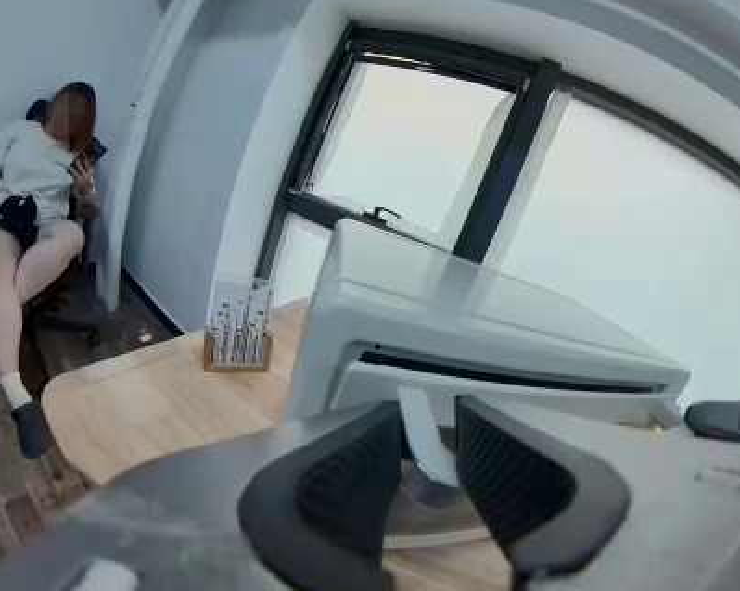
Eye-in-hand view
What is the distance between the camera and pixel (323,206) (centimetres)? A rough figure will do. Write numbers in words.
One hundred eighteen centimetres.

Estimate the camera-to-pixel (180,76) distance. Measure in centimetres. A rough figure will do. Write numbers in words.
One hundred ten centimetres.

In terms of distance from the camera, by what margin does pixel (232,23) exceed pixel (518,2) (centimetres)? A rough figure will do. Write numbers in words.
Forty-six centimetres.

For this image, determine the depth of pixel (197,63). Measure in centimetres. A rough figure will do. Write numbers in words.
One hundred six centimetres.

